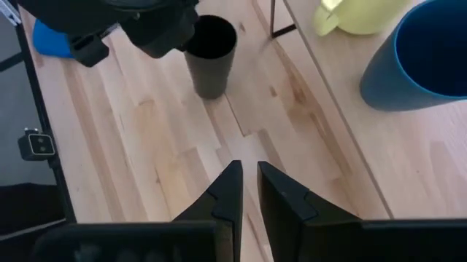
Input: To make 'the black cup seen at (211,44) is ___ the camera than the dark blue cup seen at (432,81)' false, which would you put in the blank, farther from or closer to?
1. closer to
2. farther from
Output: 1
Input: To shift a digital zoom from framing the dark blue cup seen at (432,81) to framing the black cup seen at (211,44), which horizontal direction must the view pan in the image, left or right?
1. right
2. left
Output: 2
Input: Compared with the black cup seen at (211,44), does the yellow mug need the focus ring turned more toward infinity?
1. no
2. yes
Output: 1
Input: If you cropped rows off the top of the photo one at a time, which of the dark blue cup seen at (432,81) or the yellow mug would disappear first?
1. the dark blue cup
2. the yellow mug
Output: 2
Input: If the photo were flipped horizontally, which side would the dark blue cup seen at (432,81) be on, right or left?
1. right
2. left
Output: 2
Input: To back off from the yellow mug, should the gripper head left or right in the camera's view?
1. right
2. left
Output: 2
